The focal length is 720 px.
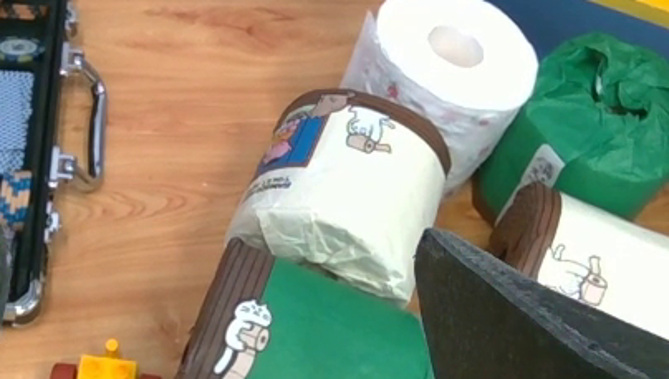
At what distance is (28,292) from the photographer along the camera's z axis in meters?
0.392

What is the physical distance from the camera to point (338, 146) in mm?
421

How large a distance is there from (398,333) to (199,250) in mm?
162

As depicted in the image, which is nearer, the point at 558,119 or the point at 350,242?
the point at 350,242

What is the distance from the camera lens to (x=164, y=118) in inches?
20.81

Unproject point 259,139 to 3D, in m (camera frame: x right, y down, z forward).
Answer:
(-0.059, -0.038, 0.542)

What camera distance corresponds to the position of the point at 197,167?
512 mm

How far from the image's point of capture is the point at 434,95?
1.488 ft

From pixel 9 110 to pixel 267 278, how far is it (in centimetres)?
23.3

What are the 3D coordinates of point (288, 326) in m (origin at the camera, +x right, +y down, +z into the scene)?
(-0.024, 0.067, 0.352)

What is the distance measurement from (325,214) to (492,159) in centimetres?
17.6

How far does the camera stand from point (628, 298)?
0.416m

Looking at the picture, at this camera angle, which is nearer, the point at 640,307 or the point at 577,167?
the point at 640,307

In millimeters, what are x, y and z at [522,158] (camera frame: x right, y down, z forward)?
(119, -21, 489)

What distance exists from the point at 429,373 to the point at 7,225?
0.824 ft

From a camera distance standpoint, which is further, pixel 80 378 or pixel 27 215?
pixel 27 215

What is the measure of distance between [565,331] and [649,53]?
46.4 cm

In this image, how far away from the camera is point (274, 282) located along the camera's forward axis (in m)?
0.369

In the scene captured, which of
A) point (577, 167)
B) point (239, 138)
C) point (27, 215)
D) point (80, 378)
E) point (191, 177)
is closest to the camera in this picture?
point (80, 378)

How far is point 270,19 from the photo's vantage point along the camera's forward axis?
62.0 centimetres

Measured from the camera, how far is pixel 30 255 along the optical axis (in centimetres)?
40.1

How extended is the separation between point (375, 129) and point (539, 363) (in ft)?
1.105

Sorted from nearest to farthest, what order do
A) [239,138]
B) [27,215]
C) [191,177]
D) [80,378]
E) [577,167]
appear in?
[80,378], [27,215], [577,167], [191,177], [239,138]
